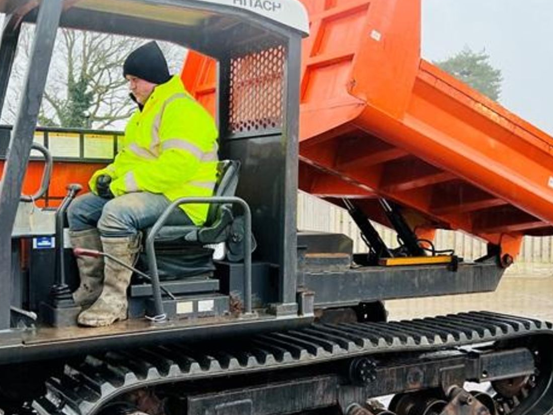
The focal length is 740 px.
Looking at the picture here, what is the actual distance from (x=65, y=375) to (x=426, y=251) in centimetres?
258

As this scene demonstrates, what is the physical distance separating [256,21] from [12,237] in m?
1.53

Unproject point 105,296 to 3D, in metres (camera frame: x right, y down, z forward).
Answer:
(-0.79, 0.41, 3.38)

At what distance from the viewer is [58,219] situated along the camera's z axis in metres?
3.44

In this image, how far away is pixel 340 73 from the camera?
13.2 ft

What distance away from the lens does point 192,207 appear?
363 cm

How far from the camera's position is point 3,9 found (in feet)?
12.1

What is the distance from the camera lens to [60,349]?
122 inches

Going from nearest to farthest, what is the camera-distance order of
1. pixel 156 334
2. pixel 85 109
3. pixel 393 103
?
pixel 156 334, pixel 393 103, pixel 85 109

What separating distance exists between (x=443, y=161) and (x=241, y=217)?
123 centimetres

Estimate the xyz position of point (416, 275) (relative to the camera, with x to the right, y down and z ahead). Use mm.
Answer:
(885, 431, 4757)

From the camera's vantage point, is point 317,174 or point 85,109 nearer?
point 317,174

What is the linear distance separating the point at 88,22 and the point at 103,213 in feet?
3.69

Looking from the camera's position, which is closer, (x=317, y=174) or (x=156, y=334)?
(x=156, y=334)

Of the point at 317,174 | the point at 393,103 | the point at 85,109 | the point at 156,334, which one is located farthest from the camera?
the point at 85,109

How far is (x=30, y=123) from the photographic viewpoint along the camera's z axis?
10.1ft

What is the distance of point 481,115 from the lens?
4.31 metres

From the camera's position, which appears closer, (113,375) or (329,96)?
(113,375)

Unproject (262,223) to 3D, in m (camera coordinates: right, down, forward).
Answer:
(-0.07, 0.08, 3.85)

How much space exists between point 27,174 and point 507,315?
3.23 metres

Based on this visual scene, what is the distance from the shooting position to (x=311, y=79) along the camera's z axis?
168 inches

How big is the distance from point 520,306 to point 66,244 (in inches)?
305

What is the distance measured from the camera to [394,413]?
448cm
